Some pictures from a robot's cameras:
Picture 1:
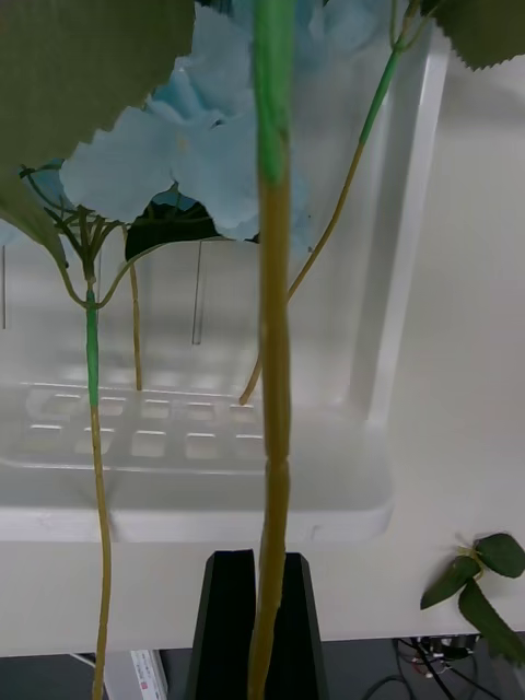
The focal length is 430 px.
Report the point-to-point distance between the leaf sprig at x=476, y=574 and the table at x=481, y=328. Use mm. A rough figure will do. 194
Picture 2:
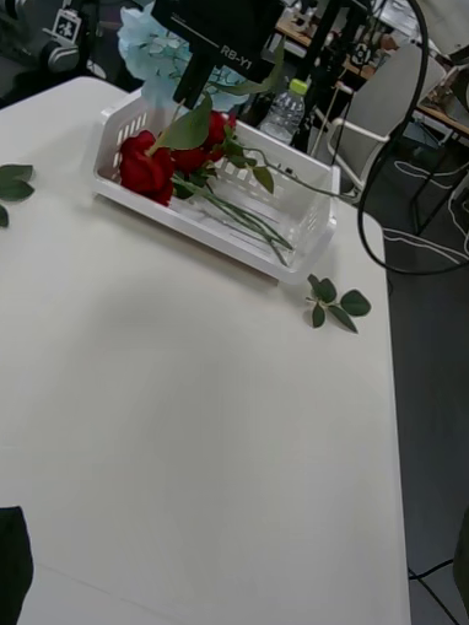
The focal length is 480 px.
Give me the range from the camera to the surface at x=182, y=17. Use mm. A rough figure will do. 400
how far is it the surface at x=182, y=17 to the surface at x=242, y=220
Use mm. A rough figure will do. 421
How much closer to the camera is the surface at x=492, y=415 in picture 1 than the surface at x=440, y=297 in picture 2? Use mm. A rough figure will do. 2239
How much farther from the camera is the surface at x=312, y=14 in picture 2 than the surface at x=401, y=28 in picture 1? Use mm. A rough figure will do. 2440
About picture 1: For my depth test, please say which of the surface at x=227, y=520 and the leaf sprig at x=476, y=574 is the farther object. leaf sprig at x=476, y=574
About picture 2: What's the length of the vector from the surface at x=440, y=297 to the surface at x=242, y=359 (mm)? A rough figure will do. 2251
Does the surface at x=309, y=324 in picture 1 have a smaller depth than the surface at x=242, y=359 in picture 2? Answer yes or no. yes
